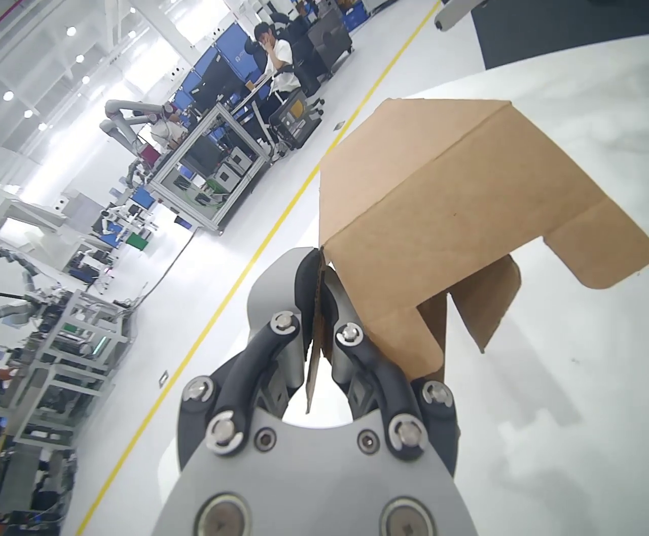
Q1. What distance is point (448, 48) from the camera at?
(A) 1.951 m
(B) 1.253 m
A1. A

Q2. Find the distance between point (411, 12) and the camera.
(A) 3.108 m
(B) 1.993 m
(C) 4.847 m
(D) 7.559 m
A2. A

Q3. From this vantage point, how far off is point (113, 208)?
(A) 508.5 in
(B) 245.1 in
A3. B

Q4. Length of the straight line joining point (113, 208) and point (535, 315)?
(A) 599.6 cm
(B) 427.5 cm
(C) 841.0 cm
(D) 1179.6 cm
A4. C

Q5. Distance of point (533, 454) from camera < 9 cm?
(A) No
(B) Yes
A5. A

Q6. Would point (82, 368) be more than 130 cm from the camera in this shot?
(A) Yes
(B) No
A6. A

